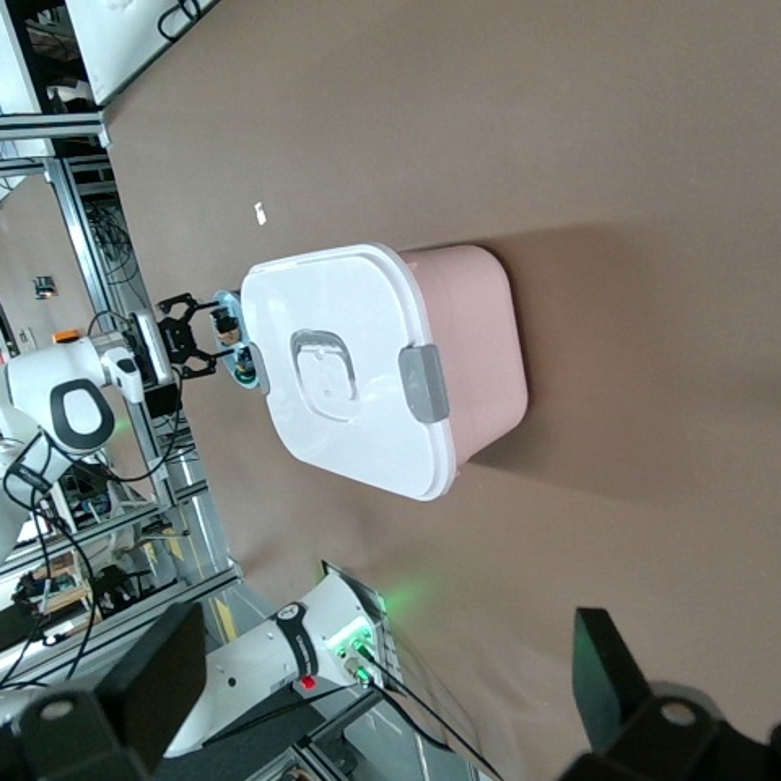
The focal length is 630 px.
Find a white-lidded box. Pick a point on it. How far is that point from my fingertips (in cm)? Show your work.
Where the fingertips would meet: pixel (395, 622), depth ≈ 16.4 cm
White-lidded box: pixel (391, 358), depth ≈ 54.9 cm
Ahead = object depth - fingertip depth = 54.9 - 16.4 = 38.5 cm
Right of the fingertips ≈ -2.9 cm
Down from the fingertips ≈ -9.0 cm
Distance = √(ahead² + right² + down²) = √(38.5² + (-2.9)² + (-9.0)²) = 39.6 cm
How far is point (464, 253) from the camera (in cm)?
60.4
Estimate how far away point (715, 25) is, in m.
0.41
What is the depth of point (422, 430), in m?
0.55
